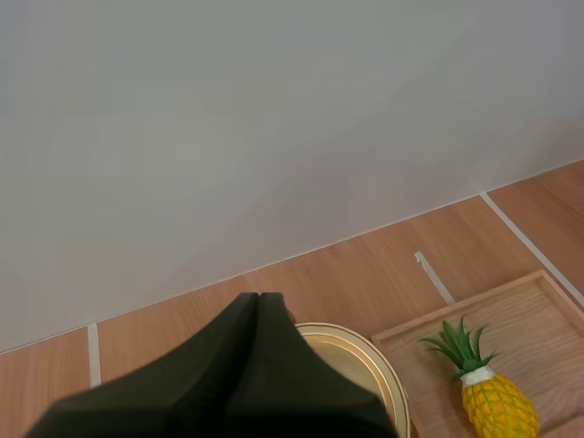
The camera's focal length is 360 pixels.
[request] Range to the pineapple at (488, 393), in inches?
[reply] ~13.7 inches
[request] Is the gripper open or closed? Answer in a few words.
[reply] It looks closed.
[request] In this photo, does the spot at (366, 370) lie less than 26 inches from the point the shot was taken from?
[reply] yes
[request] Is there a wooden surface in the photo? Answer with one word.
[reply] Yes
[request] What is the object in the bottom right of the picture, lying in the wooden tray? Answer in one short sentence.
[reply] It is a yellow toy pineapple with green leaves.
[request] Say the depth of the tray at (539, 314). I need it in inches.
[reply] ~17.9 inches
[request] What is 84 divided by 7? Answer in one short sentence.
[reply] 84 divided by 7 is 12.
